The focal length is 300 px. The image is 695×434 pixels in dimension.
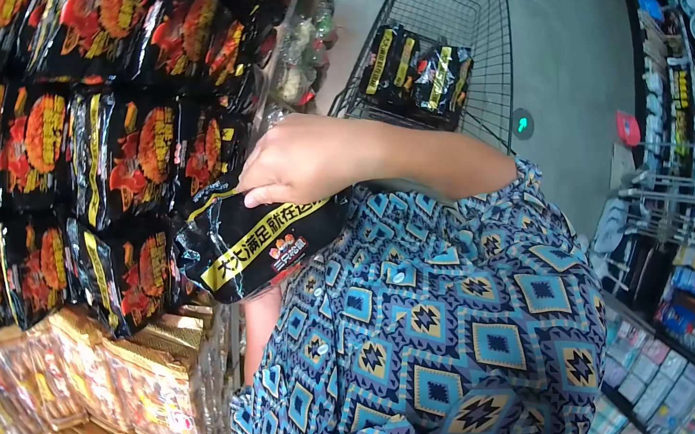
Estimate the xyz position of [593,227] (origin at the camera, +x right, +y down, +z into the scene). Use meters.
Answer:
(1.699, 0.112, 1.509)

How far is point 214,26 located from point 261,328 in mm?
534

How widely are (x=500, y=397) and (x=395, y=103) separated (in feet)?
2.170

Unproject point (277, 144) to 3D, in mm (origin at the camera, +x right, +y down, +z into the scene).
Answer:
(-59, -60, 236)

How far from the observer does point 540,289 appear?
0.175 meters

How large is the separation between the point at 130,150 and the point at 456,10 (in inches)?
43.67

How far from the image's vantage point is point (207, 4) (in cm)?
34.0

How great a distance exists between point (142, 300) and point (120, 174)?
21.7 centimetres

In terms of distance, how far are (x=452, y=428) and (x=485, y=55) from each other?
0.982 m

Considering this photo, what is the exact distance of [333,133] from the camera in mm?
239

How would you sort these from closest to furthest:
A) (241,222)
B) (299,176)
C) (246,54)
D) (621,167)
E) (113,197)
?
(299,176), (241,222), (113,197), (246,54), (621,167)

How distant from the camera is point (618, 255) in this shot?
1525 mm

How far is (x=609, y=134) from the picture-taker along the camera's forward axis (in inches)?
53.98

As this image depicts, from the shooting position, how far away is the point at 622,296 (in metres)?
1.358

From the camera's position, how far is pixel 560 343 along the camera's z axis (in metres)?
0.144

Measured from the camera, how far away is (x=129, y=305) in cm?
36.8

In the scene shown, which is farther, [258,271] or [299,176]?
[258,271]

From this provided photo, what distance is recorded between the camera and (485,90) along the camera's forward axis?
0.755 meters

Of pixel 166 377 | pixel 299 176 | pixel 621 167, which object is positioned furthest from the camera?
pixel 621 167

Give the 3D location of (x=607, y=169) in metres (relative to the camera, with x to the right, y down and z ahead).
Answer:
(1.750, -0.273, 1.382)

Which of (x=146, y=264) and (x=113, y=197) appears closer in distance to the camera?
(x=113, y=197)

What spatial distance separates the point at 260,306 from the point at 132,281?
0.222 metres

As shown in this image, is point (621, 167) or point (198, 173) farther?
point (621, 167)
